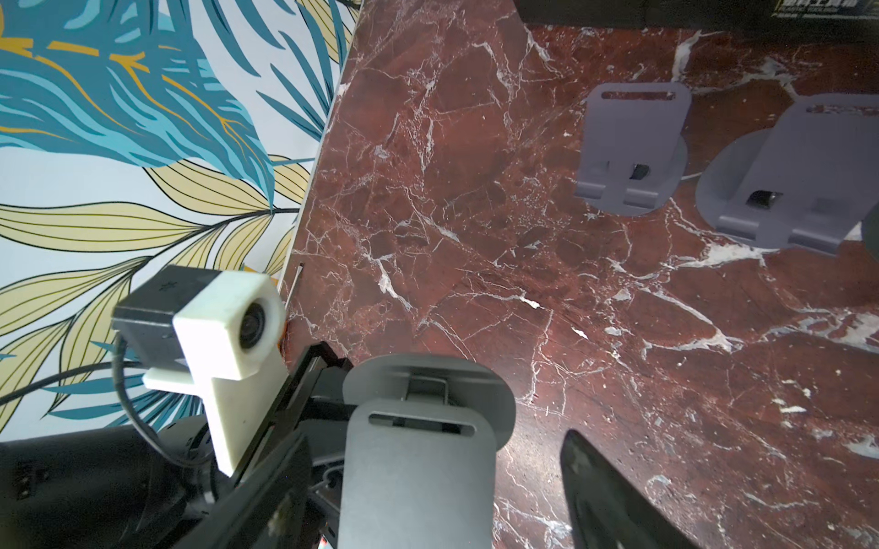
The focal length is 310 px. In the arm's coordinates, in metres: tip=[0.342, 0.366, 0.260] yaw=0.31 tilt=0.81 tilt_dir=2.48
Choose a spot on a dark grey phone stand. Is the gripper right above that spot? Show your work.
Dark grey phone stand: pixel (789, 187)
Going straight down, the gripper lands at: (464, 427)
Error right in the image ≈ 0.149 m
Error up in the image ≈ 0.115 m
Image right, in the arm's axes = (cos(yaw), sin(yaw)) = (cos(0.31), sin(0.31)) = (0.952, 0.305)
Image up, in the arm's axes = (-sin(yaw), cos(yaw)) = (-0.305, 0.952)
Move = error right × image right + error up × image up = 0.149 × (0.952, 0.305) + 0.115 × (-0.305, 0.952) = (0.107, 0.155) m
New position = tip + move = (0.342, 0.366) + (0.107, 0.155) = (0.449, 0.521) m
Distance to move = √(0.107² + 0.155²) = 0.188 m
Lined up (within 0.02 m)? 0.188 ≥ 0.02, so no
